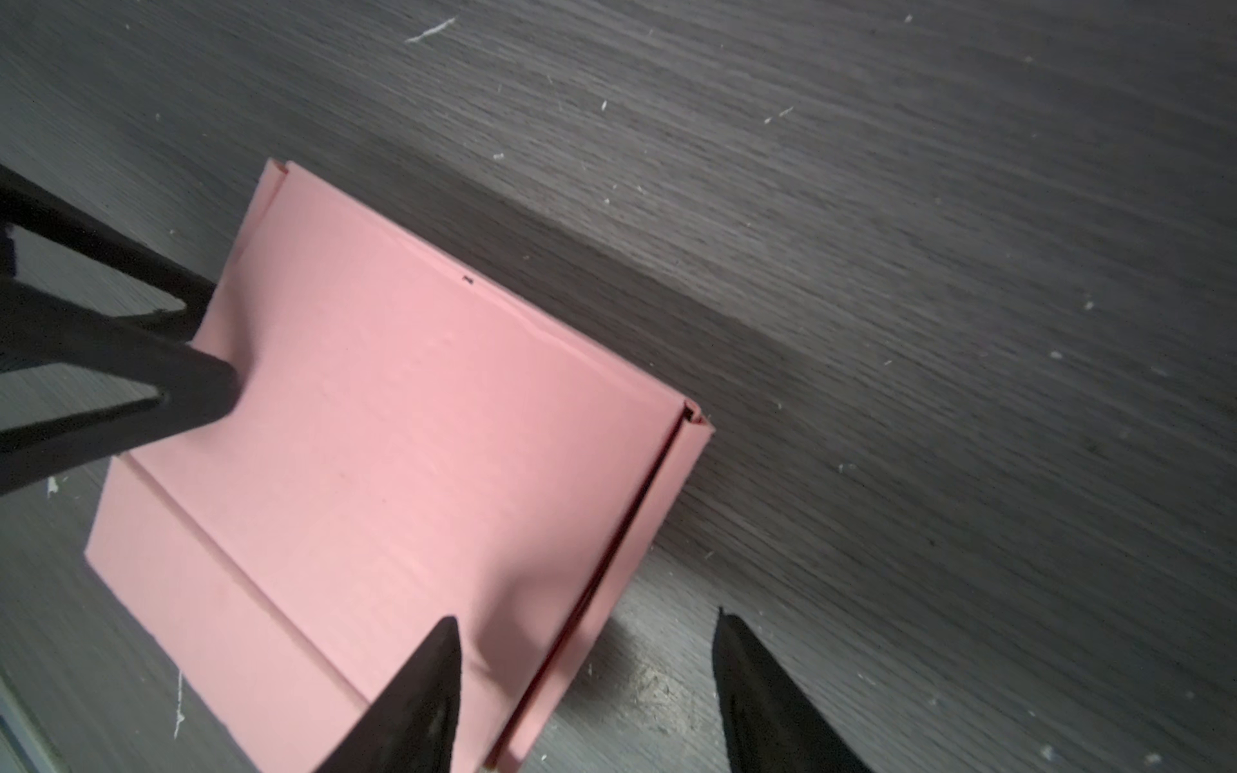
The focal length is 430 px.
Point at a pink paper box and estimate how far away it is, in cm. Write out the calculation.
Pixel: (444, 462)
Endpoints: (236, 740), (498, 287)
Size in pixels = √((498 − 236)² + (740 − 287)²) = 523 px
Actual size ≈ 13.8 cm
Depth = focal length × actual size / size in pixels = 430 × 13.8 / 523 = 11.3 cm
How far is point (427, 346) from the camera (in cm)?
11.6
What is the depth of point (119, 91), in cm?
22.6
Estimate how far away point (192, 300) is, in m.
0.164
